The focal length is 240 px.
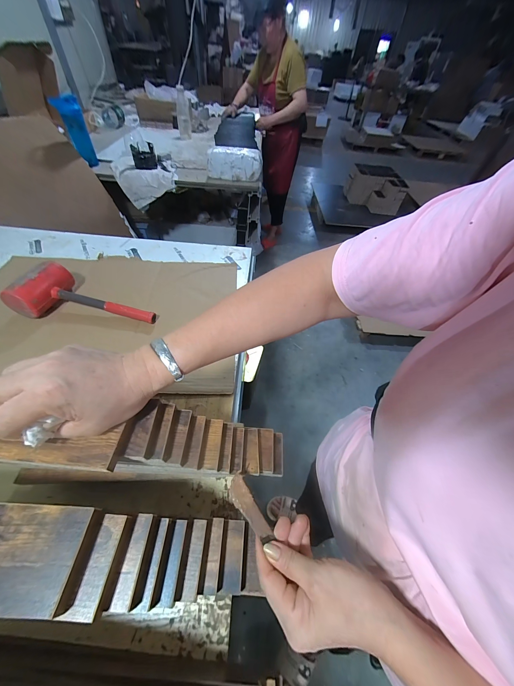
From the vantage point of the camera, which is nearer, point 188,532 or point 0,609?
point 0,609

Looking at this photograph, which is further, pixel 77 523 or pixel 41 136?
pixel 41 136

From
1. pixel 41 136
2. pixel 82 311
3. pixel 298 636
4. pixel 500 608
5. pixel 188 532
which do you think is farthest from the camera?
pixel 41 136

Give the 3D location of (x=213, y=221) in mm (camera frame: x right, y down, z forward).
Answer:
(-307, -855, 1690)

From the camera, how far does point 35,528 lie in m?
0.184

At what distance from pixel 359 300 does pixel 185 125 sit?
210.4 centimetres

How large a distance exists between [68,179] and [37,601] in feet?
4.739

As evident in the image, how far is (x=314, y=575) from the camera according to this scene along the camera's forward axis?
0.219 meters

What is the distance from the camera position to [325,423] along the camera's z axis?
1.324 m

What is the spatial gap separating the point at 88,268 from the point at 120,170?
767mm

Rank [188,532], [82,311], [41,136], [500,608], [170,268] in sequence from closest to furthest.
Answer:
1. [500,608]
2. [188,532]
3. [82,311]
4. [170,268]
5. [41,136]

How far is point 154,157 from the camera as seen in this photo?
45.18 inches

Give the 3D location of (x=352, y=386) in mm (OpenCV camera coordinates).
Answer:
(572, 259, 1445)

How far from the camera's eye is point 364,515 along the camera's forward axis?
296 mm

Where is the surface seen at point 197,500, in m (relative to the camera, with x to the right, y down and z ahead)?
(-0.084, 0.223, 0.340)

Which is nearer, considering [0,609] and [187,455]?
[0,609]

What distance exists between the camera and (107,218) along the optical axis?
115.2 centimetres

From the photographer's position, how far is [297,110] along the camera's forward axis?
1809 mm

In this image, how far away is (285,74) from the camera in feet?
5.509

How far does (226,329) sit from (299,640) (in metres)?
0.273

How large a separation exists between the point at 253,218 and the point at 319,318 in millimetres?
1182

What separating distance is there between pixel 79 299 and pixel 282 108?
6.997 feet

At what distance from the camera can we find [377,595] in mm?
211
